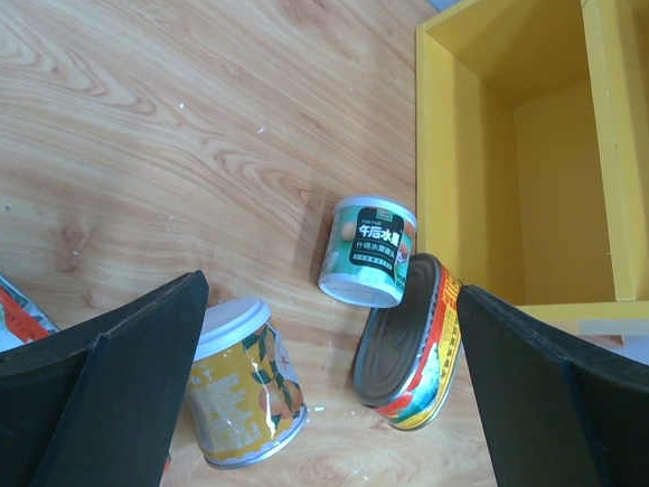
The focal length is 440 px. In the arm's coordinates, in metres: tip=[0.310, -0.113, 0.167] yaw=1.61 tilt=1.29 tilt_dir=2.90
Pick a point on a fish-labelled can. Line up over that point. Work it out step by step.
Fish-labelled can: at (244, 396)
Where the gripper would land: (150, 320)
Error right in the picture ≈ 0.031 m
Error up in the picture ≈ -0.040 m
Picture right, in the arm's axes = (cos(yaw), sin(yaw)) = (cos(1.61), sin(1.61)) = (-0.039, 0.999)
Picture up, in the arm's axes = (-sin(yaw), cos(yaw)) = (-0.999, -0.039)
Move = error right × picture right + error up × picture up = 0.031 × (-0.039, 0.999) + (-0.040) × (-0.999, -0.039) = (0.039, 0.033) m
Goal = tip + move = (0.310, -0.113) + (0.039, 0.033) = (0.349, -0.080) m
Distance to move = √(0.039² + 0.033²) = 0.051 m
Lined up to begin with (within 0.02 m)? 0.051 ≥ 0.02, so no
